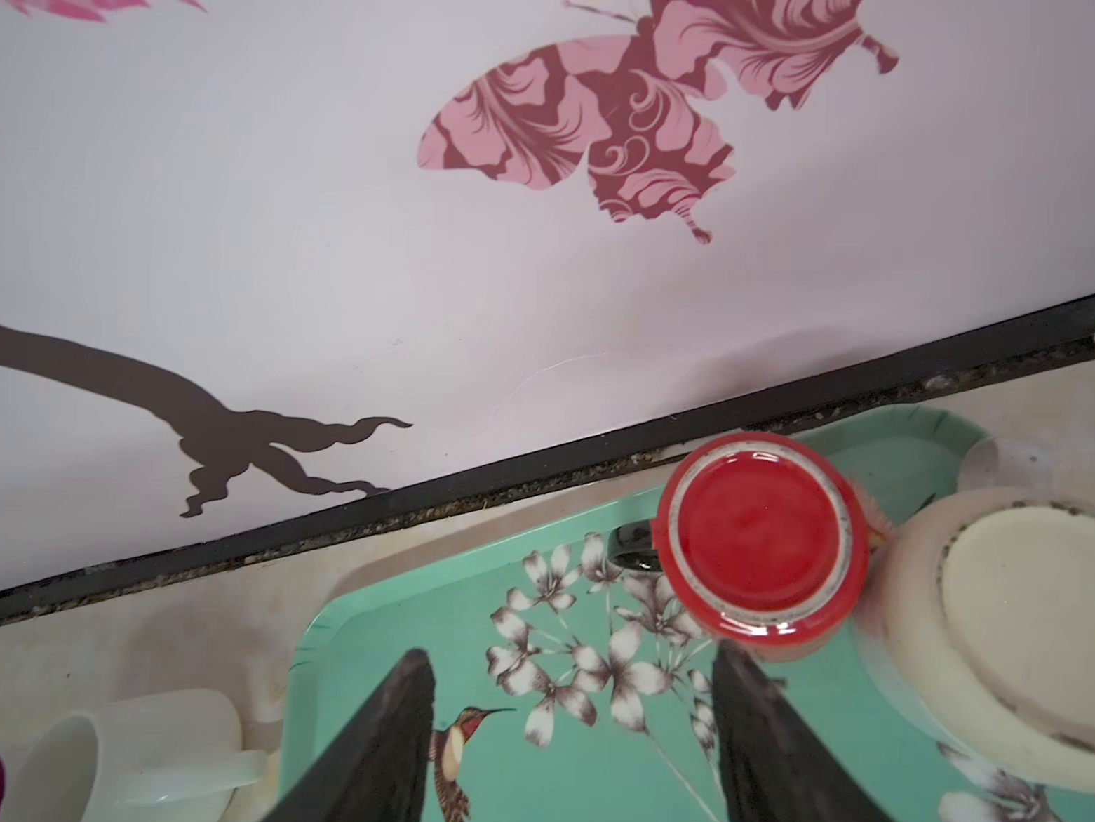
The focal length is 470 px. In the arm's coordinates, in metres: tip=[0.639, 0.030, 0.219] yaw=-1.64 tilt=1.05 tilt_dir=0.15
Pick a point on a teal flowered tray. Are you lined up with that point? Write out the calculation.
Teal flowered tray: at (595, 764)
Spot straight below the gripper: (691, 688)
Error right in the image ≈ -0.055 m
Error up in the image ≈ -0.032 m
Image right, in the arm's axes = (cos(yaw), sin(yaw)) = (cos(-1.64), sin(-1.64)) = (-0.069, -0.998)
Image up, in the arm's axes = (-sin(yaw), cos(yaw)) = (0.998, -0.069)
Move = error right × image right + error up × image up = -0.055 × (-0.069, -0.998) + (-0.032) × (0.998, -0.069) = (-0.028, 0.057) m
New position = tip + move = (0.639, 0.030) + (-0.028, 0.057) = (0.611, 0.087) m
Length of the move = √((-0.028)² + 0.057²) = 0.064 m
Lined up (within 0.02 m)? 0.064 ≥ 0.02, so no
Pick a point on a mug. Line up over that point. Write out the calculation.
Mug: at (132, 773)
Spot straight below the gripper: (691, 688)
Error right in the image ≈ -0.304 m
Error up in the image ≈ -0.037 m
Image right, in the arm's axes = (cos(yaw), sin(yaw)) = (cos(-1.64), sin(-1.64)) = (-0.069, -0.998)
Image up, in the arm's axes = (-sin(yaw), cos(yaw)) = (0.998, -0.069)
Move = error right × image right + error up × image up = -0.304 × (-0.069, -0.998) + (-0.037) × (0.998, -0.069) = (-0.016, 0.306) m
New position = tip + move = (0.639, 0.030) + (-0.016, 0.306) = (0.623, 0.336) m
Length of the move = √((-0.016)² + 0.306²) = 0.306 m
Already lined up (within 0.02 m)? 0.306 ≥ 0.02, so no
